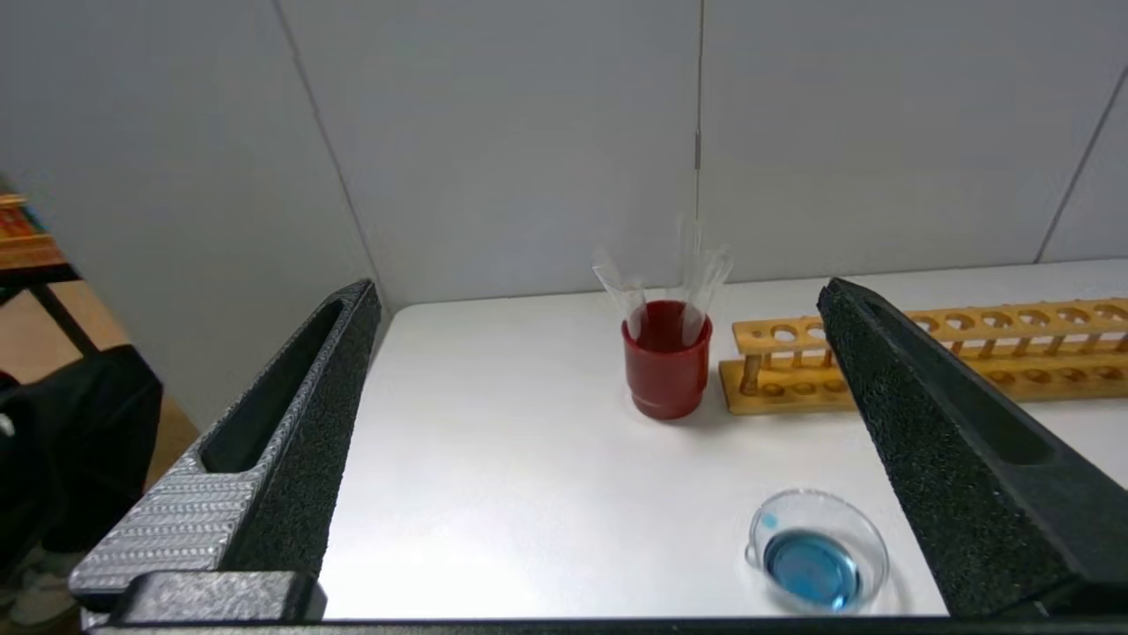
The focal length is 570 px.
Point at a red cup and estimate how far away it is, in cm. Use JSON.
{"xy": [667, 364], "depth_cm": 50.0}
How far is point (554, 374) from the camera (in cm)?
62.6
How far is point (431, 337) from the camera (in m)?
0.712
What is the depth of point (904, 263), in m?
0.688
